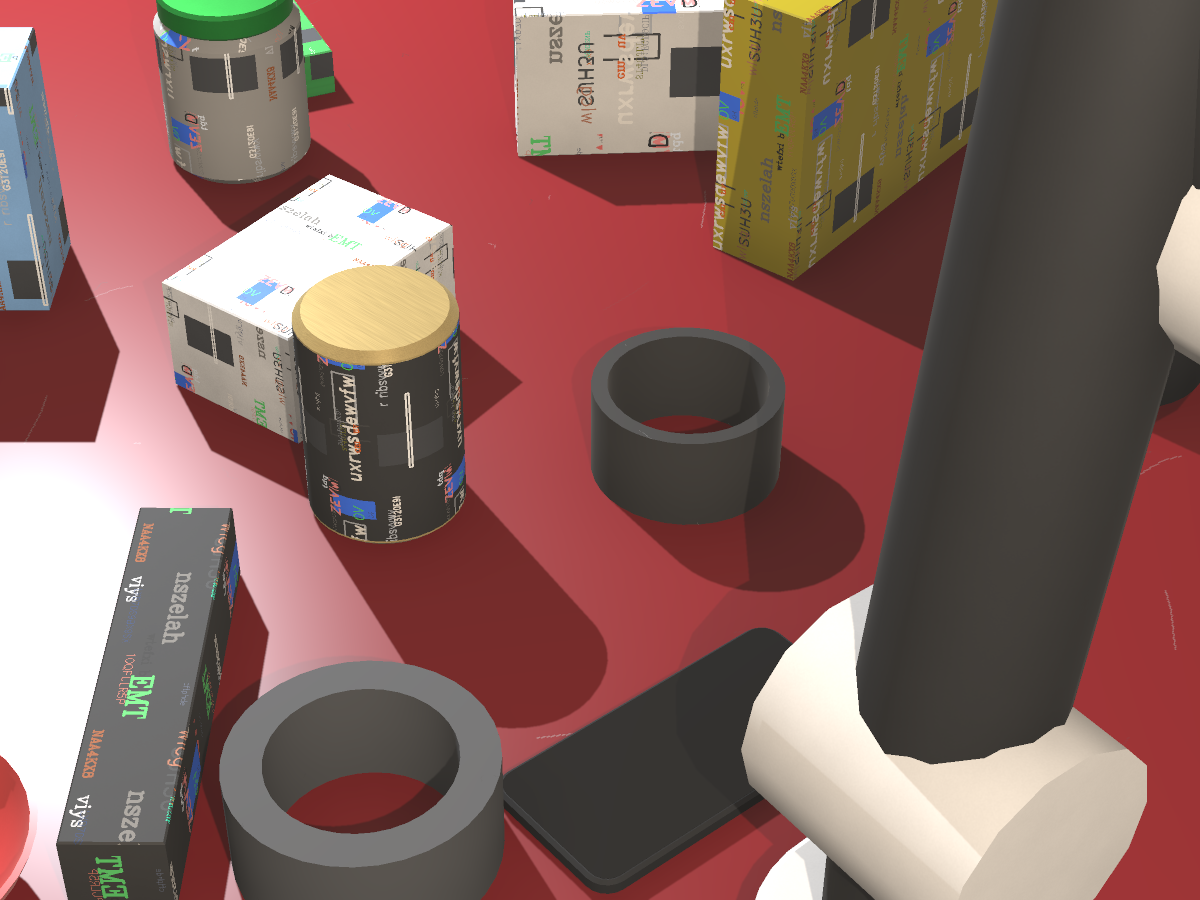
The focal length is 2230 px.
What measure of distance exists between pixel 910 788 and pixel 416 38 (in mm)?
815

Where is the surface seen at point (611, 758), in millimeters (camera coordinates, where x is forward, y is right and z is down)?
(910, 5, 126)

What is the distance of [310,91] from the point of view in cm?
134.3

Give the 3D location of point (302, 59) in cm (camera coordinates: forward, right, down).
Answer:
(125.5, -16.8, -22.0)

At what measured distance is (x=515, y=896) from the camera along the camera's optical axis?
864mm

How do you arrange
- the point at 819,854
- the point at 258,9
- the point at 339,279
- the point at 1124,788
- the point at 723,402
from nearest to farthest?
the point at 1124,788 → the point at 819,854 → the point at 339,279 → the point at 723,402 → the point at 258,9

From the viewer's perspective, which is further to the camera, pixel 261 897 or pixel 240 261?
pixel 240 261

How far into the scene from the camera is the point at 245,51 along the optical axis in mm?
1213

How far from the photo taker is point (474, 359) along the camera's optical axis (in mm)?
1139

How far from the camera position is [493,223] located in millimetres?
1238

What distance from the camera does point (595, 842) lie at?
0.875m

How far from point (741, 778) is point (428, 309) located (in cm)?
24.9

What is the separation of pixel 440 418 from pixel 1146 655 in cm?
32.7

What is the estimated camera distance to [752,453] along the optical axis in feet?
3.362

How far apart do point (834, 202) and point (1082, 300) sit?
596mm

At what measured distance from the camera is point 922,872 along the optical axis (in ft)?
2.314

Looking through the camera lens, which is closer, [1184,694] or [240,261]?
[1184,694]
